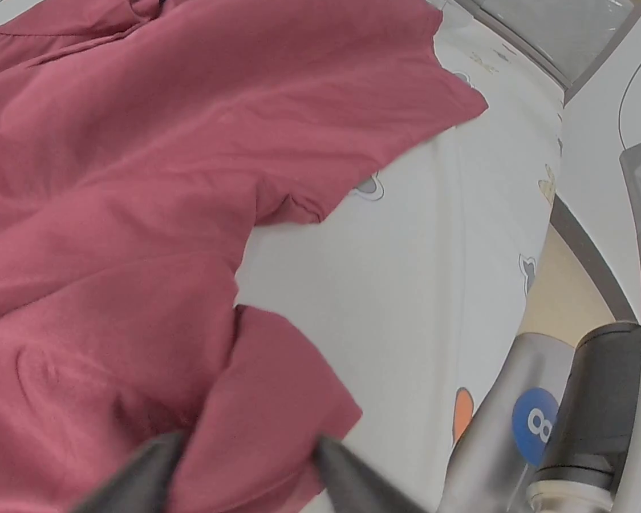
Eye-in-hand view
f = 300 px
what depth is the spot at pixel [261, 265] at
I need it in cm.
15.0

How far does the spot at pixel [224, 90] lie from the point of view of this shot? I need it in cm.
17.6

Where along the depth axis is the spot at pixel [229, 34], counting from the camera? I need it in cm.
16.9

